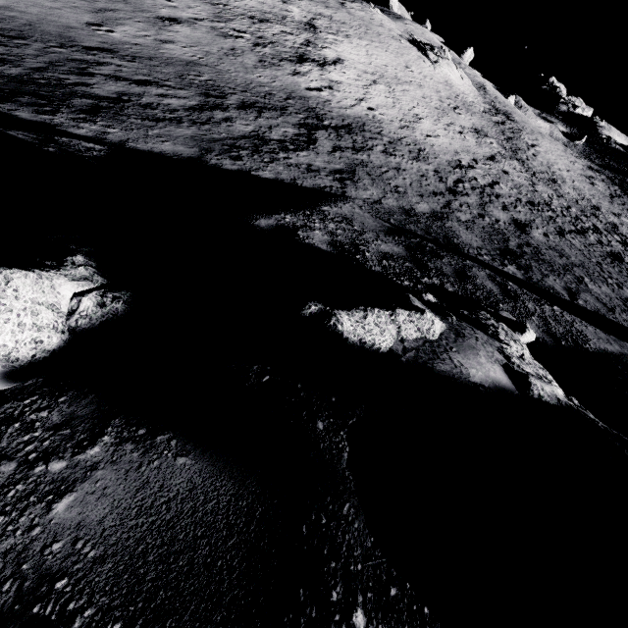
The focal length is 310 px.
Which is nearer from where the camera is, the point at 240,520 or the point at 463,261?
the point at 240,520

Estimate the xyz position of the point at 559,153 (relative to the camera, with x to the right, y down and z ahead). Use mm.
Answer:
(26200, -17100, 33469)

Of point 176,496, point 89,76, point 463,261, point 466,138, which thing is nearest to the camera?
point 176,496

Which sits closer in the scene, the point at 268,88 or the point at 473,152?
the point at 268,88

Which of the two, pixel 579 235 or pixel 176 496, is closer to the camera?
pixel 176 496

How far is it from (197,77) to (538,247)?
1461cm

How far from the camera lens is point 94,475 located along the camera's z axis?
4.17ft

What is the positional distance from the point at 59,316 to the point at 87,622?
1058 mm

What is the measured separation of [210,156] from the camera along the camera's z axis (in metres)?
8.10

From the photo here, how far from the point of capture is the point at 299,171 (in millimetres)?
9445

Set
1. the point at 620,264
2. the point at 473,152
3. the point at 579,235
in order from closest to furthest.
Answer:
the point at 620,264
the point at 579,235
the point at 473,152

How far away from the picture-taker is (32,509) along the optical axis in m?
1.11

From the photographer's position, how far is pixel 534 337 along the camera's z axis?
16.3 ft

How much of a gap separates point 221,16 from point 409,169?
15.3 meters

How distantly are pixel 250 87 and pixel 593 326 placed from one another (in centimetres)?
1518

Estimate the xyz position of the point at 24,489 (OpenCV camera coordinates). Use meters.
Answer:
(-1.06, 0.64, 1.15)

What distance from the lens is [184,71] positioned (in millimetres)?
12555

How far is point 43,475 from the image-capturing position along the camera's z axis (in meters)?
1.21

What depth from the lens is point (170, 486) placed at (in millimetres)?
1335

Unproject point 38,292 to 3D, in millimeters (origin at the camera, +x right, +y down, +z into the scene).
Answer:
(-1090, -84, 1243)

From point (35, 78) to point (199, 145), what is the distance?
4.87 meters

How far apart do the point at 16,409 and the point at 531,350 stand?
232 inches

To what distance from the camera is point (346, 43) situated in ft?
80.4
